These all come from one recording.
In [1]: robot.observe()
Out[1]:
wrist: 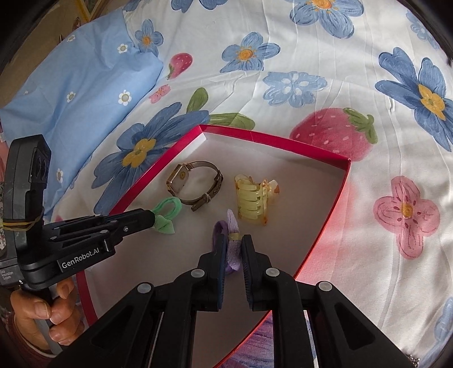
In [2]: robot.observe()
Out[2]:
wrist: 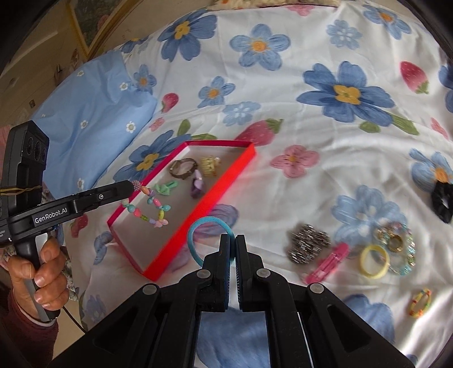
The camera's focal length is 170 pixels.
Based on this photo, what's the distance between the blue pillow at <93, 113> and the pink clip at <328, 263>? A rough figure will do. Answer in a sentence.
It comes to 99 cm.

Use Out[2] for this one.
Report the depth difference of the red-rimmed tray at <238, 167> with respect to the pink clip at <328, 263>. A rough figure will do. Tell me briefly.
About 15 cm further away.

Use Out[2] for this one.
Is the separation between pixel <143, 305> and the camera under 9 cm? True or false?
true

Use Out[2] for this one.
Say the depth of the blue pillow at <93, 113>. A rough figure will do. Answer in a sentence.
Its depth is about 59 cm.

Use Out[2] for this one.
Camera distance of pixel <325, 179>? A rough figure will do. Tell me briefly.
Around 22 cm.

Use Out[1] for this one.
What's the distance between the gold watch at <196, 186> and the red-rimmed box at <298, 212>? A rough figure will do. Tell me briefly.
roughly 12 cm

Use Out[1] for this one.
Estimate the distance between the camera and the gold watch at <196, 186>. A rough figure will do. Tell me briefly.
Somewhere near 20 cm.

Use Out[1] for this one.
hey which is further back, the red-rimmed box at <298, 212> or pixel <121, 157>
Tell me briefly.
Probably pixel <121, 157>.

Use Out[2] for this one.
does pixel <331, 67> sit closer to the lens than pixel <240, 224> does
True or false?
false

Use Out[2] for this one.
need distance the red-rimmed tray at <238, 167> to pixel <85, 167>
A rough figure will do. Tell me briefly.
About 62 cm apart.

